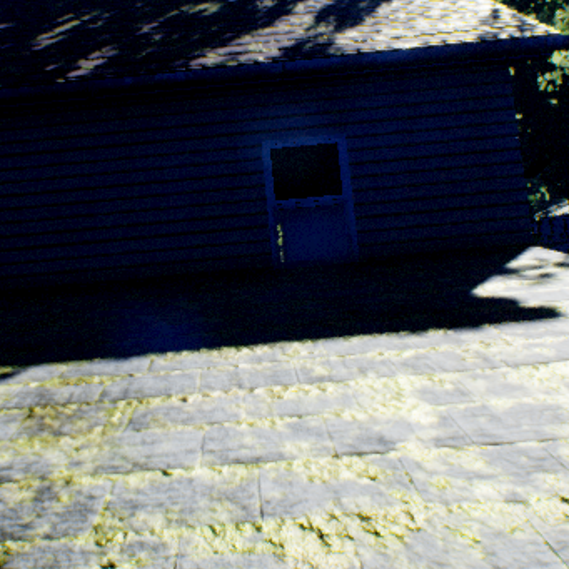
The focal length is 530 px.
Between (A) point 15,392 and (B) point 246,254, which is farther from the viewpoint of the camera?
(B) point 246,254

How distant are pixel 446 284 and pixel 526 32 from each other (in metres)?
3.64

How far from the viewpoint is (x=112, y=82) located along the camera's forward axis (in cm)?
584

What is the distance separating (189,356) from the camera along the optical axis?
361cm

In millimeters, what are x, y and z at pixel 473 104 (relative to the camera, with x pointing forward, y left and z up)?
(6616, -2280, 2237)

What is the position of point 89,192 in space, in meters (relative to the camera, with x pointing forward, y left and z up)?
(6.26, 2.41, 1.14)

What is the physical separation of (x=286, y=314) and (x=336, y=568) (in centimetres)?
283

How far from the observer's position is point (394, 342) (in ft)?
11.9

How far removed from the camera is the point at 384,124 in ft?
21.4

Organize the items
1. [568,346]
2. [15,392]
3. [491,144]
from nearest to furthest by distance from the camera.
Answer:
[15,392] → [568,346] → [491,144]

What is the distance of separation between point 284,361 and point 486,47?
4.83 metres

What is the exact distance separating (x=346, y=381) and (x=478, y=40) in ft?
16.8

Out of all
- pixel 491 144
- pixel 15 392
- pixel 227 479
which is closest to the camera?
pixel 227 479

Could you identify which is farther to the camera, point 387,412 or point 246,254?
point 246,254

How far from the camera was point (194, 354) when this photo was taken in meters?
3.64

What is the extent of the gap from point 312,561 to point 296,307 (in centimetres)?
299

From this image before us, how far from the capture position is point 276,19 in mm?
7707

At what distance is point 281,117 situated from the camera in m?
6.43

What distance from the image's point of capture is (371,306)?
14.9 ft

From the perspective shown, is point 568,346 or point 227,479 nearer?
point 227,479

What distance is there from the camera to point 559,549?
5.76 feet

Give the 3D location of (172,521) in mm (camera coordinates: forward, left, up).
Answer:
(1937, 402, -822)

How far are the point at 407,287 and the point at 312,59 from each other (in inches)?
114
